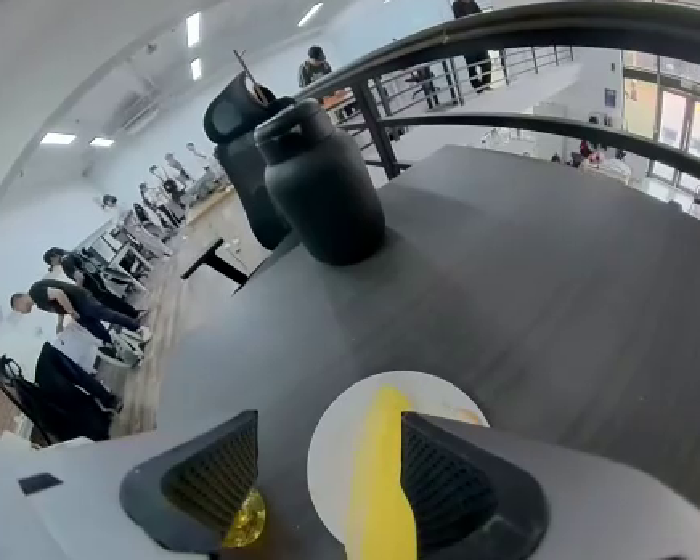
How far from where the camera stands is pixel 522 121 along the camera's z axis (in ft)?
1.337

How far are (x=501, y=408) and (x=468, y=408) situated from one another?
3.1 centimetres

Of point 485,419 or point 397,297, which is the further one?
point 397,297

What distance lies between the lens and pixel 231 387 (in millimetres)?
284

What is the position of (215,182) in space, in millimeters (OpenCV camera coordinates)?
(-920, -706, 1510)

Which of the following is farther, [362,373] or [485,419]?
[362,373]

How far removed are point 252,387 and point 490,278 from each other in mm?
310

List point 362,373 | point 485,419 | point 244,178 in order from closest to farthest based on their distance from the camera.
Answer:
point 485,419 < point 362,373 < point 244,178

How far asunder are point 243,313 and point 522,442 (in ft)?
1.323

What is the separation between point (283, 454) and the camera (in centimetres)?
20.1

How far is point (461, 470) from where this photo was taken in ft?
0.174

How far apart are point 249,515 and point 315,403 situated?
0.418 ft

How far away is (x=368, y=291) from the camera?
0.313 m

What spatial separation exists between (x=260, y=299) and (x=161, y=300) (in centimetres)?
342.9

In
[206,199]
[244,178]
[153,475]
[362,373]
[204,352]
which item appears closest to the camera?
[153,475]

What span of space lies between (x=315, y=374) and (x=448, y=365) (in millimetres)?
140

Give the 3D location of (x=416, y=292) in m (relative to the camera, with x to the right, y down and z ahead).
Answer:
(0.078, 0.014, 0.281)

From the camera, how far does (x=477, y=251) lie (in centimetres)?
28.7

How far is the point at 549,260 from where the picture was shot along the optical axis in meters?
0.236

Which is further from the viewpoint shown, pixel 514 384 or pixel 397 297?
pixel 397 297

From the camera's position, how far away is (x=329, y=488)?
0.158 m

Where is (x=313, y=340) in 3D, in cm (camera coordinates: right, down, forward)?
(-4.4, 7.5, 29.0)

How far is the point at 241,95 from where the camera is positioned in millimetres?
631
